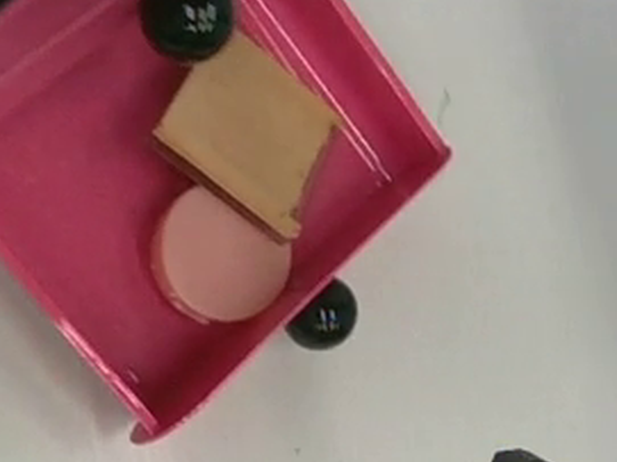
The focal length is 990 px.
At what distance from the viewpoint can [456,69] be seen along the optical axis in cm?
47.0

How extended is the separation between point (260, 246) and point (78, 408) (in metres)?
0.09

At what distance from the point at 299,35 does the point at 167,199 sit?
0.291 ft

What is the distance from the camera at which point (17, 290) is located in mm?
363

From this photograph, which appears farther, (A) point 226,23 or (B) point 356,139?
(B) point 356,139

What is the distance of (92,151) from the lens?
378mm

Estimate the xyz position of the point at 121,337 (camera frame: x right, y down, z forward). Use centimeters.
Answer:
(-7.2, 4.1, 37.0)

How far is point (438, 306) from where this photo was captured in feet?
1.45

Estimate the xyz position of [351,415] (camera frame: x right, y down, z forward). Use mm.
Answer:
(17, 78, 414)

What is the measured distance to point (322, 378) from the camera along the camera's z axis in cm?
41.1

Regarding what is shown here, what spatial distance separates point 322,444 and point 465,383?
7.6 cm

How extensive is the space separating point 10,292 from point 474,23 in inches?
9.87

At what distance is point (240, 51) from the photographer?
1.289 feet

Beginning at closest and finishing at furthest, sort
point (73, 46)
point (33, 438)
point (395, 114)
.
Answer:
point (73, 46), point (33, 438), point (395, 114)

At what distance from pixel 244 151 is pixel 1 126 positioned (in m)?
0.09

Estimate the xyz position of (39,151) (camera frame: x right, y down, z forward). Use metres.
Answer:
(-0.102, -0.030, 0.369)

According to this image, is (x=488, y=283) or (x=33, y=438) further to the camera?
(x=488, y=283)

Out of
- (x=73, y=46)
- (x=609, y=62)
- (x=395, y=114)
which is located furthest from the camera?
(x=609, y=62)

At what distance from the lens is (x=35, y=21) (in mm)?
235

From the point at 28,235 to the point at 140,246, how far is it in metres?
0.04

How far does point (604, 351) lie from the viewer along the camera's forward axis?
0.48 meters

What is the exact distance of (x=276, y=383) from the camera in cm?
40.2

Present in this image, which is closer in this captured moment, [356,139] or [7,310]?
[7,310]
